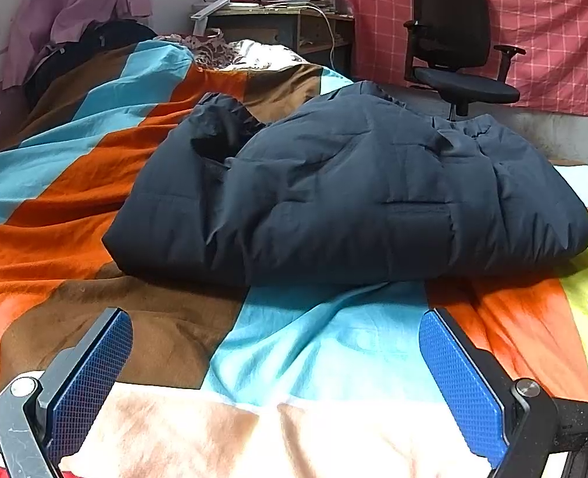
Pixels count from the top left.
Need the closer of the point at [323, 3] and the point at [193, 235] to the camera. point at [193, 235]
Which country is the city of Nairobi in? Nairobi is in Kenya.
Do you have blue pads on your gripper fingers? Yes, both have blue pads.
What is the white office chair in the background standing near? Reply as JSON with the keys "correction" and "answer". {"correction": "The office chair is black, not white.", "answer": "It stands near a red checked cloth hanging behind it."}
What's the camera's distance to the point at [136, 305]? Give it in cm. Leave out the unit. 29.7
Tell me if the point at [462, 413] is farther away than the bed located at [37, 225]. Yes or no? No
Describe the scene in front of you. A puffy, dark blue-grey padded item lies across a multicoloured striped cloth, just beyond my open gripper. Behind it are a desk with things on it, a black office chair and a red checked cloth. More fabric is piled and hanging at the upper left.
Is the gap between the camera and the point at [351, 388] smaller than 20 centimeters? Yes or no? No
